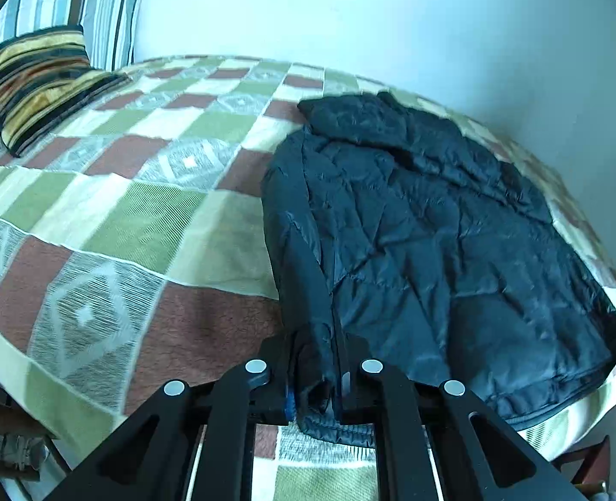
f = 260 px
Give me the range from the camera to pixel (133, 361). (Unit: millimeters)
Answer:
Roughly 128 millimeters.
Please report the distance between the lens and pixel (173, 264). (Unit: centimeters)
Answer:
Roughly 18.0 centimeters.
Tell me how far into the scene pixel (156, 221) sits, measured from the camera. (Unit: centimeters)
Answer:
Roughly 20.5 centimeters.
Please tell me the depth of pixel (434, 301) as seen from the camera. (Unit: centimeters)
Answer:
Roughly 18.7 centimeters.
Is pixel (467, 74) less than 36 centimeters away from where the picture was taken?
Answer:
No.
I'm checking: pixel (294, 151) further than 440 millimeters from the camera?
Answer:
No.
